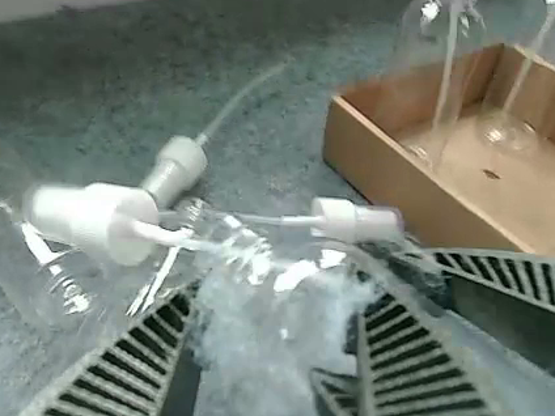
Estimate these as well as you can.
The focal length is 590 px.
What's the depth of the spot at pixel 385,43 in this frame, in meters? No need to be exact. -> 0.47 meters
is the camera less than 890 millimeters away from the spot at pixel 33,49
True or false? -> True
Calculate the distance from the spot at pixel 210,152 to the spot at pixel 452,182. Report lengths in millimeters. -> 142 millimeters
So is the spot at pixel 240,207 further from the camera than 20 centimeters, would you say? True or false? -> True
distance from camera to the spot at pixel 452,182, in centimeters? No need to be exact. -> 35 centimeters
